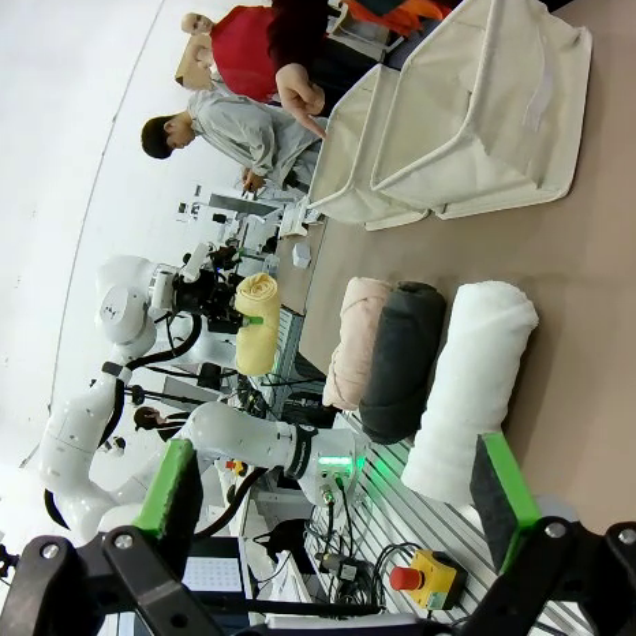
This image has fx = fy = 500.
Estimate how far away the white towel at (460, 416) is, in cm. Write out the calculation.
Physical size ~ 20.9 cm
Edge pixels: (434, 497), (505, 283)
Size in the image = sqrt((505 - 434)**2 + (497 - 283)**2) = 225 px
Depth = focal length * physical size / size in the image = 500 * 20.9 / 225 = 46.4 cm
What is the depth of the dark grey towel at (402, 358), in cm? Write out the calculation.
Physical size ~ 20.6 cm
Edge pixels: (384, 442), (420, 284)
Size in the image = sqrt((420 - 384)**2 + (442 - 284)**2) = 162 px
Depth = focal length * physical size / size in the image = 500 * 20.6 / 162 = 63.6 cm
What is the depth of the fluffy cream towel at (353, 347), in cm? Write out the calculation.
Physical size ~ 20.7 cm
Edge pixels: (338, 406), (371, 278)
Size in the image = sqrt((371 - 338)**2 + (406 - 278)**2) = 132 px
Depth = focal length * physical size / size in the image = 500 * 20.7 / 132 = 78.4 cm
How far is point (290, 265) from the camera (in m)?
2.547
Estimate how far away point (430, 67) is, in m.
0.660
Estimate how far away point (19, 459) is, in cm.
387.2
